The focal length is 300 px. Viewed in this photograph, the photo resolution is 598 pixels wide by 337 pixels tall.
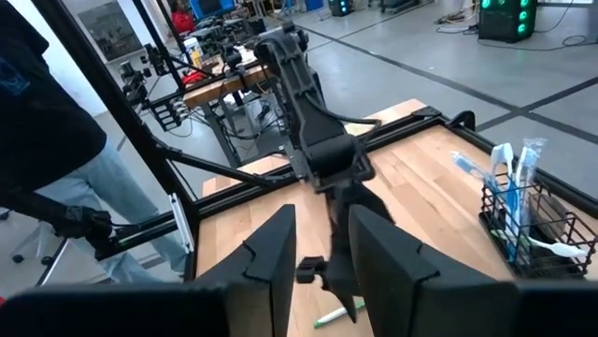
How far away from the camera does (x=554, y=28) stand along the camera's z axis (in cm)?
299.0

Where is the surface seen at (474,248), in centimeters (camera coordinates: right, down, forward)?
(30.1, 14.1, 51.3)

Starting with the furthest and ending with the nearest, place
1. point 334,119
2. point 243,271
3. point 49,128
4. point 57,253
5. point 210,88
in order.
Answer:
point 57,253 → point 210,88 → point 49,128 → point 334,119 → point 243,271

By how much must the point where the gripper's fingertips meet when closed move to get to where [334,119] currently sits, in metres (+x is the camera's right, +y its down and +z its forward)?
(0.040, -0.082, 0.305)

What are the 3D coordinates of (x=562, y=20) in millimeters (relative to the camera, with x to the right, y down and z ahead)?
(2680, -1471, 3046)

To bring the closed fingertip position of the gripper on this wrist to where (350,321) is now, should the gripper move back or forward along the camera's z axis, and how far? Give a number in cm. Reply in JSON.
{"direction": "forward", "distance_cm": 36.9}

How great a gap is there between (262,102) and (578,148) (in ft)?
8.226

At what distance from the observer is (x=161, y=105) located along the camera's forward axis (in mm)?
1931

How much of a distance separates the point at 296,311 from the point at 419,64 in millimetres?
3344

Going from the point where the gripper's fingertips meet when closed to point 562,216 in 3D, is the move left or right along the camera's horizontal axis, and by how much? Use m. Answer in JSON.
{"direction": "right", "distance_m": 0.363}

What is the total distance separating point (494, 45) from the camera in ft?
10.158

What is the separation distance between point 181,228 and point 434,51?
357.2 cm

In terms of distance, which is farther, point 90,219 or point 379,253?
point 90,219

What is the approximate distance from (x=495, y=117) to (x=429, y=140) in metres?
1.759

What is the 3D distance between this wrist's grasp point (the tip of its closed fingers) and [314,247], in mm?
536

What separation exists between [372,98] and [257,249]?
3053mm

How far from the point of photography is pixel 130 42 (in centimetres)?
489.6

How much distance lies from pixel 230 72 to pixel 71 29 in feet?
4.759

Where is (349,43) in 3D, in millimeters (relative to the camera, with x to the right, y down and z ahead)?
(799, -1864, 4613)

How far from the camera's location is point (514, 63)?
2.679 metres

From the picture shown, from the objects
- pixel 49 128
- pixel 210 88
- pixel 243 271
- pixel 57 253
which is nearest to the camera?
pixel 243 271

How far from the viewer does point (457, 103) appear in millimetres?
2458

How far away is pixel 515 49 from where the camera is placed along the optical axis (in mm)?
2897

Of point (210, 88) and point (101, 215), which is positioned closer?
point (101, 215)

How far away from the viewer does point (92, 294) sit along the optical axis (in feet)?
0.111

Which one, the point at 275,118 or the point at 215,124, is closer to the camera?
the point at 215,124

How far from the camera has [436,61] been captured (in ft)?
10.552
